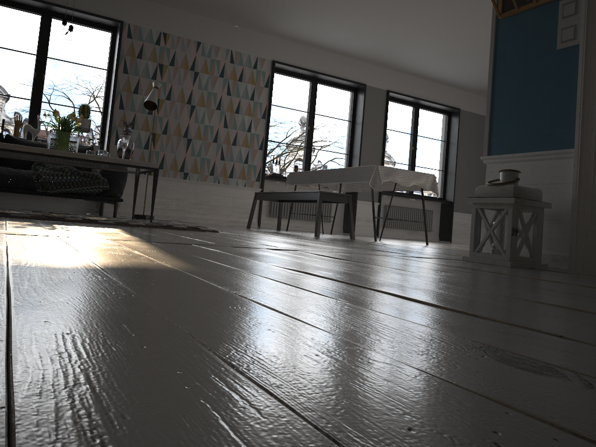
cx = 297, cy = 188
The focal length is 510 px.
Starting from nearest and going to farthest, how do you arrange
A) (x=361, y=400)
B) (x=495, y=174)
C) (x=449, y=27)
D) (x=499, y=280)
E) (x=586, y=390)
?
1. (x=361, y=400)
2. (x=586, y=390)
3. (x=499, y=280)
4. (x=495, y=174)
5. (x=449, y=27)

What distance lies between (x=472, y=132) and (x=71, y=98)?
3171 cm

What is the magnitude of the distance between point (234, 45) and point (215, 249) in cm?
647

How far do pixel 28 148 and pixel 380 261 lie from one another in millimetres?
2970

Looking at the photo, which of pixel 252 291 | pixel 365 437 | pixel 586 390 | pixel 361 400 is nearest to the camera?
pixel 365 437

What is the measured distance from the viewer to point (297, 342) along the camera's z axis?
0.51 m

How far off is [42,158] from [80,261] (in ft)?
11.2

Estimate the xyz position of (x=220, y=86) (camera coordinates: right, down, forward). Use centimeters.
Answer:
(-115, -151, 765)

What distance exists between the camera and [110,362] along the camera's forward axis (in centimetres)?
39

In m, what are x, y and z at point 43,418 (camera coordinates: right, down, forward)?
(-0.14, 0.13, 0.28)

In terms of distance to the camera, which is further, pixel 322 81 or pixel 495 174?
pixel 322 81

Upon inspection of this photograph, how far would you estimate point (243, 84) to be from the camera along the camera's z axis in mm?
7837

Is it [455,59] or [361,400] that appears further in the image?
[455,59]

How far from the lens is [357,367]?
44 cm

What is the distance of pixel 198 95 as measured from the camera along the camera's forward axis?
748 centimetres

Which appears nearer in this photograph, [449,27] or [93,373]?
[93,373]

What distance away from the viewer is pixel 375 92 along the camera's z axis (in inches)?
358

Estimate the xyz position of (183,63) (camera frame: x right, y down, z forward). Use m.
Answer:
(-1.65, -1.79, 7.37)

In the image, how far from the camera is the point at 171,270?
1042 mm

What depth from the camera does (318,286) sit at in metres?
1.00

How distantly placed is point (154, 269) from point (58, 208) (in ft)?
21.1

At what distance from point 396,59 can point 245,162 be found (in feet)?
10.3

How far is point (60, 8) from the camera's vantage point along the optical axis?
21.6 ft
